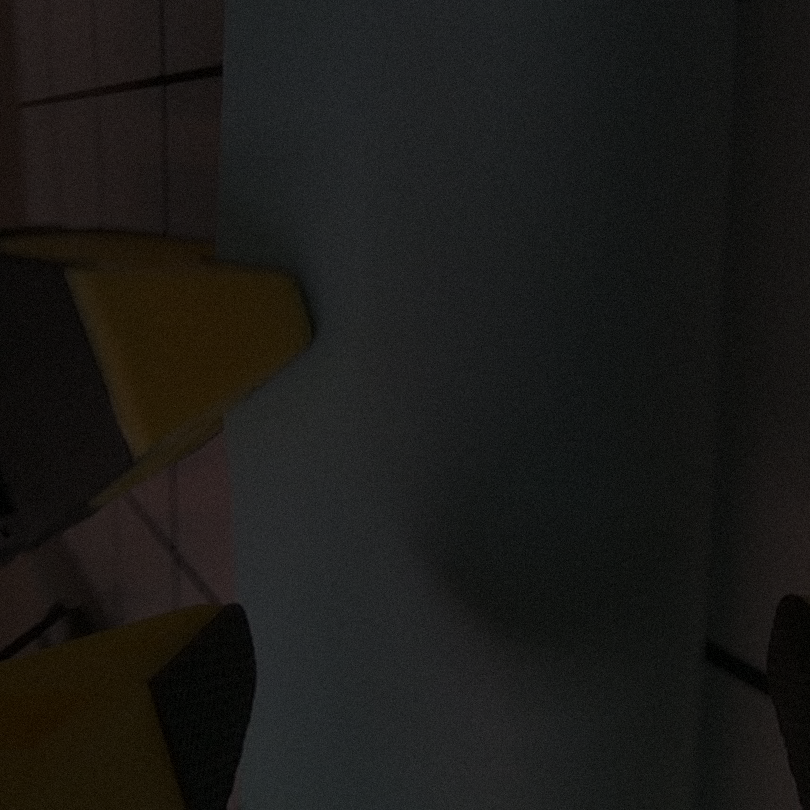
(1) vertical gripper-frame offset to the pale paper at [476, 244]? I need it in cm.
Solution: 3.5 cm up
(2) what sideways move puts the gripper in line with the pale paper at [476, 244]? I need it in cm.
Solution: 0.5 cm left
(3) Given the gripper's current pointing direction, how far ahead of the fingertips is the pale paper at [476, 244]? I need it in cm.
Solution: 5.2 cm
